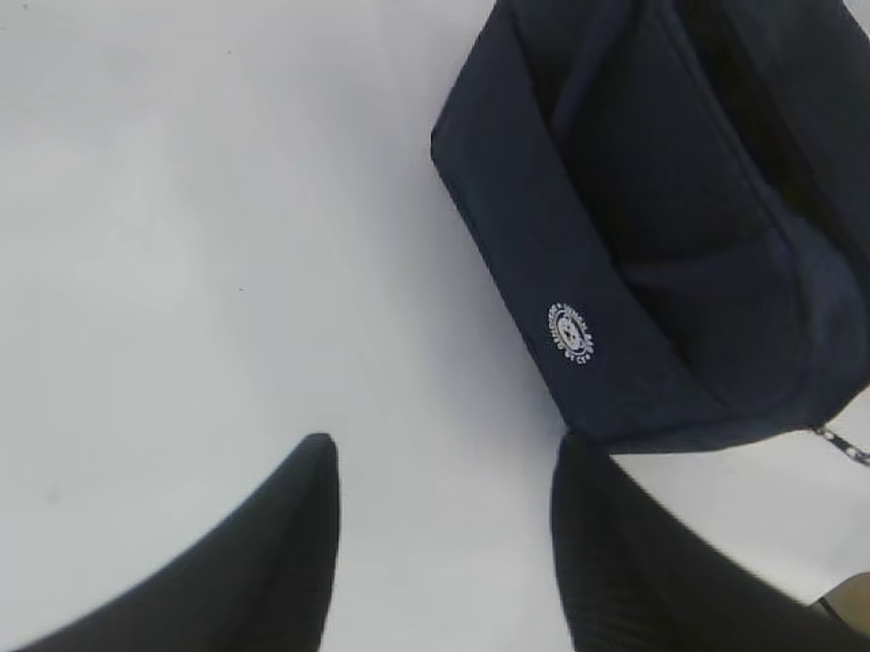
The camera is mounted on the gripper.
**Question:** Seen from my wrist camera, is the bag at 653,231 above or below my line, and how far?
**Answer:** 0.2 inches up

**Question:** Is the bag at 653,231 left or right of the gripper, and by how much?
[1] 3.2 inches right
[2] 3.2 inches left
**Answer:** 1

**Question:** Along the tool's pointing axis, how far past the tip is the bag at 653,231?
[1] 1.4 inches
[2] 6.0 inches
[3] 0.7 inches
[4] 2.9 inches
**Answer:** 2

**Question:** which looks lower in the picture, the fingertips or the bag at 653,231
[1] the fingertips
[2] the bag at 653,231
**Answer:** 1

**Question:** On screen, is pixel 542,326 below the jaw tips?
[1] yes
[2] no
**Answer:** 2

